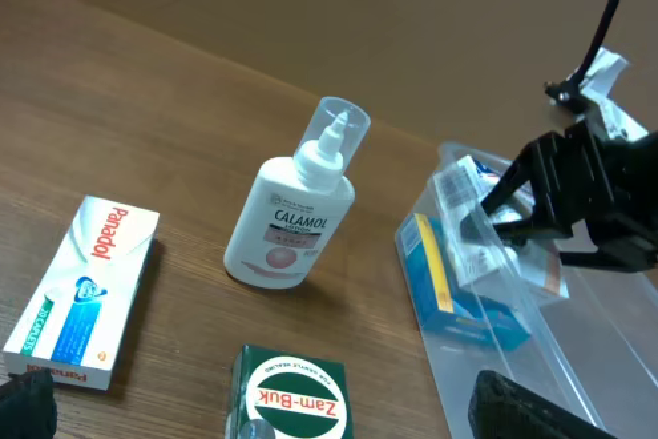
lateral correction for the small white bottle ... 2.1 centimeters right
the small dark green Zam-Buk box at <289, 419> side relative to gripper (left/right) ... right
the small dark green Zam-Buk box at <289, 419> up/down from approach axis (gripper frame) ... 10.7 centimeters down
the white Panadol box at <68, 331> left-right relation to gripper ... left
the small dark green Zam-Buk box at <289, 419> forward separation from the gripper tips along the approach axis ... 8.7 centimeters
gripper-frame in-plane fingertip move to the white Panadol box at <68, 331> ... 9.9 centimeters left, then 6.4 centimeters down
